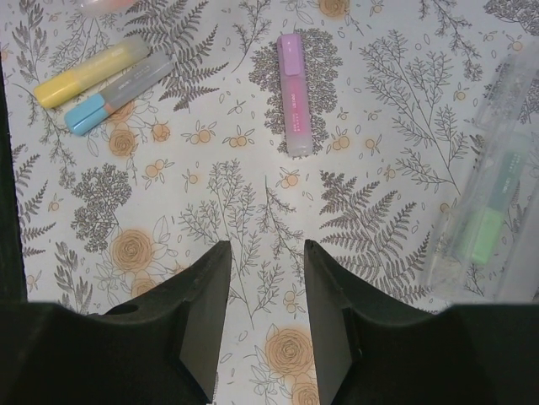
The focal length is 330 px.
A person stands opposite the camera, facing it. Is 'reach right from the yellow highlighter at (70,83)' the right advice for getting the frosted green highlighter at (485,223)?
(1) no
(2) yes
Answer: 1
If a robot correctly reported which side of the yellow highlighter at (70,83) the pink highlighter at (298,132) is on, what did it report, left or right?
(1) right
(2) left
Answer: 1
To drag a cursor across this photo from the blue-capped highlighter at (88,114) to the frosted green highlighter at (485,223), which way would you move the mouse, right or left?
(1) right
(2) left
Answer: 1
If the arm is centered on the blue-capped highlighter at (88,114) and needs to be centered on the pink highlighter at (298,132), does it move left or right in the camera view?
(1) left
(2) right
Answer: 2
